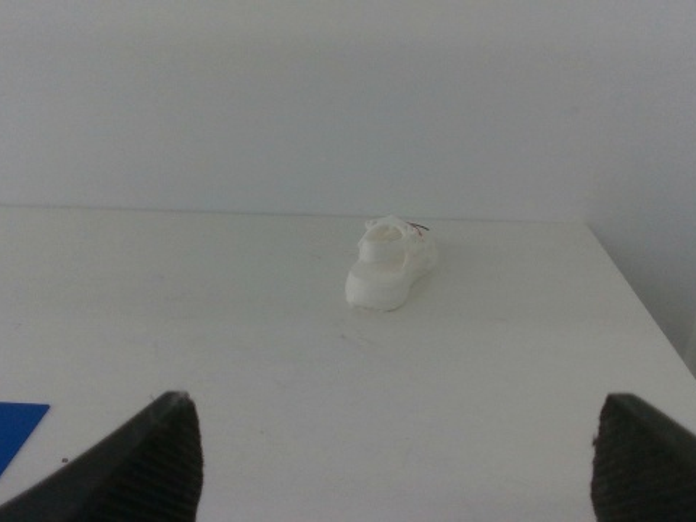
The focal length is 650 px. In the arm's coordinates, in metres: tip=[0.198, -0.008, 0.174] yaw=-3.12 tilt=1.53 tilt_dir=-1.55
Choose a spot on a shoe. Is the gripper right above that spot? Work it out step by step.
Shoe: at (389, 267)
Where the gripper would land: below the picture
Error right in the picture ≈ 0.013 m
Error up in the picture ≈ 0.353 m
Picture right, in the arm's axes = (cos(yaw), sin(yaw)) = (cos(-3.12), sin(-3.12)) = (-1.000, -0.022)
Picture up, in the arm's axes = (-sin(yaw), cos(yaw)) = (0.022, -1.000)
Move = error right · picture right + error up · picture up = 0.013 · (-1.000, -0.022) + 0.353 · (0.022, -1.000) = (-0.005, -0.353) m
New position = tip + move = (0.198, -0.008) + (-0.005, -0.353) = (0.193, -0.361) m
Distance to move = √((-0.005)² + (-0.353)²) = 0.353 m
Lined up (within 0.02 m)? 0.353 ≥ 0.02, so no
